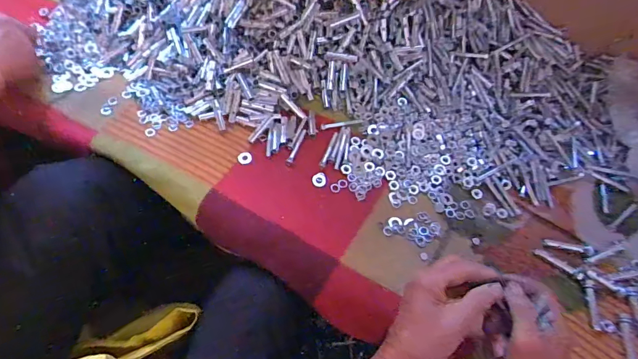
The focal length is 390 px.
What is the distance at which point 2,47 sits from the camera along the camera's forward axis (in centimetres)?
45.9

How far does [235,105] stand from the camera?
52.4cm

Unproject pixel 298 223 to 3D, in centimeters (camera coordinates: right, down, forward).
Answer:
(-2.4, 5.2, 45.8)

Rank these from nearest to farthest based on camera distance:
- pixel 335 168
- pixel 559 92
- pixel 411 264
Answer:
pixel 411 264, pixel 335 168, pixel 559 92

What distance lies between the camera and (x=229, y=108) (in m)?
0.521

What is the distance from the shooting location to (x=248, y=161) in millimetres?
499

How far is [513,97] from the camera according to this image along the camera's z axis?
55.2 centimetres

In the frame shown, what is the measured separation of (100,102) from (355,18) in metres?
0.365

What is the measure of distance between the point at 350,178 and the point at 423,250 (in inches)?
4.84

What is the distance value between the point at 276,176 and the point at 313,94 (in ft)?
0.434

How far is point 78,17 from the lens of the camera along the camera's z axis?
0.563 metres

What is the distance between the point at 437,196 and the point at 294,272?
202 mm

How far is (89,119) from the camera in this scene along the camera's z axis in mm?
518

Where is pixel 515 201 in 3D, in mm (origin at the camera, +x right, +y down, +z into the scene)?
(246, 27, 490)

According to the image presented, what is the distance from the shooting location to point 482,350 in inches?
14.21

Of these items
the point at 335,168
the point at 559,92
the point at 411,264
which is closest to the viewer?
the point at 411,264

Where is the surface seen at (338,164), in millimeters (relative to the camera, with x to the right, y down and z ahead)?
(25, -19, 500)

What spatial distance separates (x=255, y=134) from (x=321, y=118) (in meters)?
0.091

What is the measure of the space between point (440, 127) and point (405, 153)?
0.059 metres

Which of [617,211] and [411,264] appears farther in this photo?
[617,211]

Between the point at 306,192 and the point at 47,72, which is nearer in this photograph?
the point at 306,192

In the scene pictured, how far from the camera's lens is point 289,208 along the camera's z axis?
46.8 cm

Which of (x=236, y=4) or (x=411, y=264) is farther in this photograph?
(x=236, y=4)
